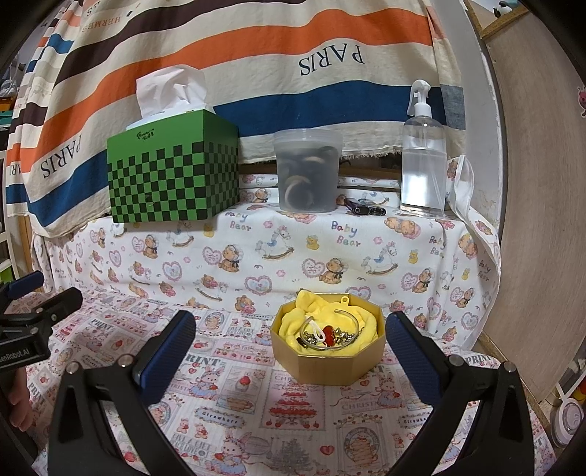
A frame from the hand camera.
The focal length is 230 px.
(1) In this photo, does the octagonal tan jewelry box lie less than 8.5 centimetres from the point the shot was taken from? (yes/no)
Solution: no
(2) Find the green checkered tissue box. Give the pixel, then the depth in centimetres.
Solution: column 172, row 172, 23.0 centimetres
